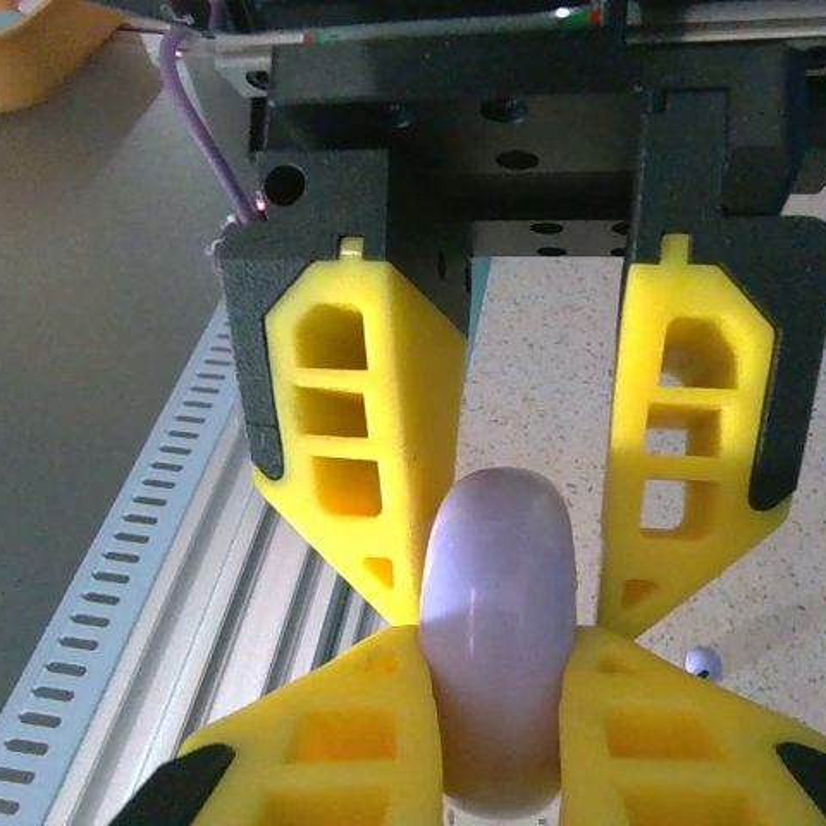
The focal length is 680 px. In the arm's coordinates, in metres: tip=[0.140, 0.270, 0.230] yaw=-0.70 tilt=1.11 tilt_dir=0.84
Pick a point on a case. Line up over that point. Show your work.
Case: pixel (491, 646)
Going straight down, the gripper lands at: (501, 670)
Gap right in the picture ≈ -0.002 m
Gap up in the picture ≈ -0.002 m
Picture right, in the arm's axes = (cos(yaw), sin(yaw)) = (cos(-0.70), sin(-0.70)) = (0.765, -0.644)
Picture up, in the arm's axes = (-sin(yaw), cos(yaw)) = (0.644, 0.765)
Move = gap right * picture right + gap up * picture up = -0.002 * (0.765, -0.644) + (-0.002) * (0.644, 0.765) = (-0.003, 0.000) m
New position = tip + move = (0.140, 0.270) + (-0.003, 0.000) = (0.137, 0.270) m
Length of the move = sqrt((-0.003)^2 + 0.000^2) = 0.003 m
Lined up already (within 0.02 m)? 0.003 < 0.02, so yes
